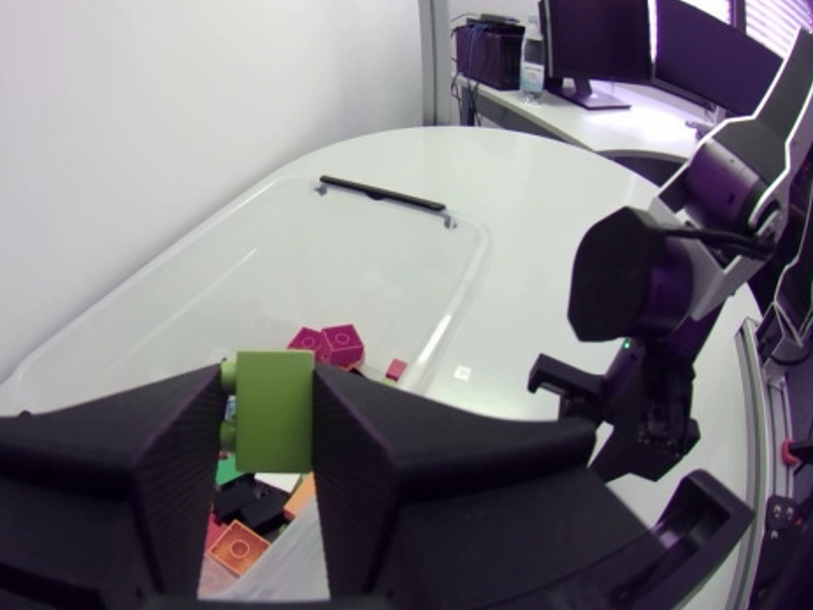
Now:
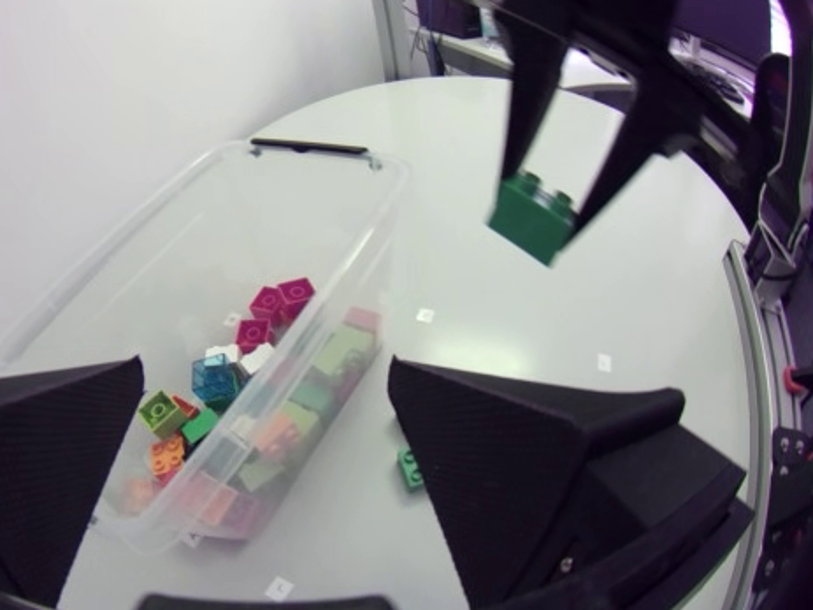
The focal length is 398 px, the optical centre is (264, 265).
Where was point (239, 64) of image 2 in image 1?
[284, 89]
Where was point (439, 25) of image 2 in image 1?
[478, 73]
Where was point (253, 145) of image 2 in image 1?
[321, 182]
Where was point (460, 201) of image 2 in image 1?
[498, 259]
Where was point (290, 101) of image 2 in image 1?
[326, 132]
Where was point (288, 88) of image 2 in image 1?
[326, 120]
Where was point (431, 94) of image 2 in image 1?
[466, 143]
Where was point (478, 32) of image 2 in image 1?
[515, 85]
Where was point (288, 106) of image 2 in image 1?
[324, 138]
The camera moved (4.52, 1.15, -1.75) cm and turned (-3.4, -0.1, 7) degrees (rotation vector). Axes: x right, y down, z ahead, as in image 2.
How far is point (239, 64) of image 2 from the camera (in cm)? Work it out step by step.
Same point in image 1: (284, 89)
Lens distortion: too large to triangulate
Depth ≈ 73.5 cm
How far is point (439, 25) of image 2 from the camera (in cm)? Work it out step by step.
Same point in image 1: (478, 73)
Lens distortion: too large to triangulate
Depth ≈ 108.4 cm
